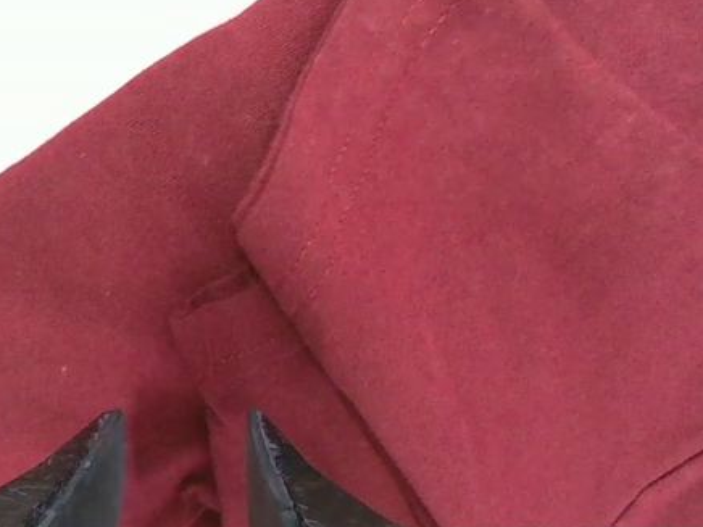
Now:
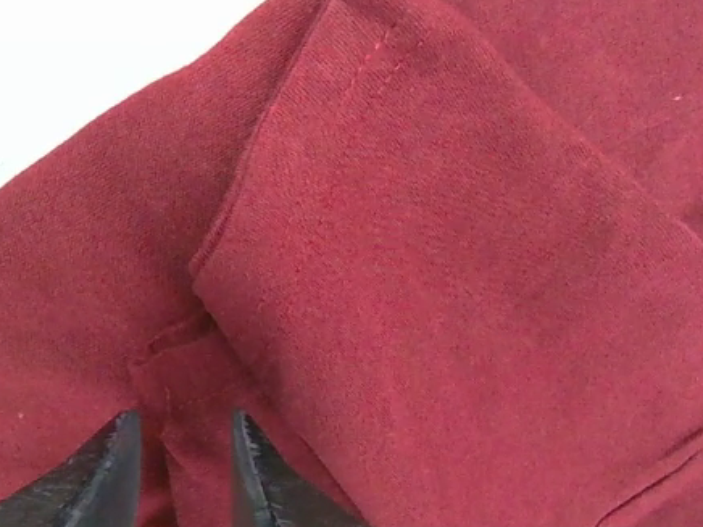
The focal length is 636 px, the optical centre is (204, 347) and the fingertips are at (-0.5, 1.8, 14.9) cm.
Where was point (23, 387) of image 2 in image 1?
[67, 340]
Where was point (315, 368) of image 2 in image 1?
[356, 319]
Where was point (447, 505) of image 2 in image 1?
[485, 465]
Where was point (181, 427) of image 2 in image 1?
[221, 383]
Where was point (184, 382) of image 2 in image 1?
[225, 337]
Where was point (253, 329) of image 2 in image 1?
[296, 278]
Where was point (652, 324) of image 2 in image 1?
[696, 286]
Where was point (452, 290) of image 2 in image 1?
[492, 248]
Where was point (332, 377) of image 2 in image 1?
[373, 330]
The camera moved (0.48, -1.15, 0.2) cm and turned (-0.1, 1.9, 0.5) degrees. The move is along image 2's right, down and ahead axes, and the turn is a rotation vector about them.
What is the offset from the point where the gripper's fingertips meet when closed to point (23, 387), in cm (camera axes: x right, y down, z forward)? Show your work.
Match in image 1: (67, 340)
Lens distortion: small
Without the rotation = (67, 340) rotated by (0.1, -1.9, -0.5) degrees = (45, 340)
Shift in y = 340 − 387 = -47 px
Pixels from centre = 340 − 347 = -7 px
Depth = (focal length × move down − pixels from centre × move ahead) ÷ shift = (636 × (-1.15) − (-7) × 0.2) ÷ (-47) = (-731.4 − (-1.4)) ÷ (-47) = -730 ÷ (-47) = 15.5 cm
Right of the camera = (x − centre x) × depth ÷ focal length = (23 − 204) × 15.5 ÷ 636 = -4.4 cm
Down from the camera = (y − centre y) × depth ÷ focal length = (387 − 347) × 15.5 ÷ 636 = 1.0 cm
From the fingertips = (right, down, depth) − fingertips = (-4.4, 1.0, 15.5) − (-0.5, 1.8, 14.9) = (-3.9, -0.8, 0.6) cm
Between the fingers? maybe
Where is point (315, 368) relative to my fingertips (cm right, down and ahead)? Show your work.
Match in image 1: (356, 319)
Lens distortion: small
Without the rotation = (356, 319) rotated by (0.1, -1.9, -0.5) degrees = (334, 317)
Shift in y = 317 − 368 = -51 px
Pixels from centre = 317 − 347 = -30 px
Depth = (focal length × move down − pixels from centre × move ahead) ÷ shift = (636 × (-1.15) − (-30) × 0.2) ÷ (-51) = (-731.4 − (-6)) ÷ (-51) = -725.4 ÷ (-51) = 14.2 cm
Right of the camera = (x − centre x) × depth ÷ focal length = (315 − 204) × 14.2 ÷ 636 = 2.5 cm
Down from the camera = (y − centre y) × depth ÷ focal length = (368 − 347) × 14.2 ÷ 636 = 0.5 cm
From the fingertips = (right, down, depth) − fingertips = (2.5, 0.5, 14.2) − (-0.5, 1.8, 14.9) = (3.0, -1.3, -0.7) cm
Between the fingers? maybe
